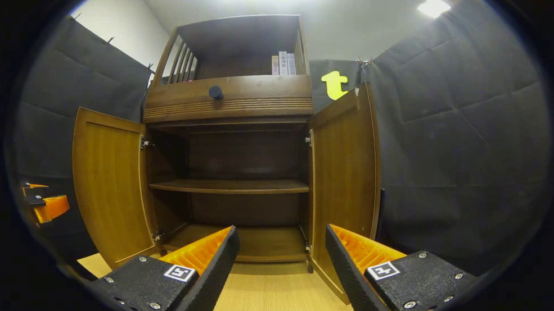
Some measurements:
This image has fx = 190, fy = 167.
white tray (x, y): Not in frame.
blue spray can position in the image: Not visible.
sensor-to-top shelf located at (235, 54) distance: 86 cm.
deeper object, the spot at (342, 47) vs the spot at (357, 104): The spot at (342, 47).
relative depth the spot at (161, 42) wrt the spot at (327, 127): 97 cm.
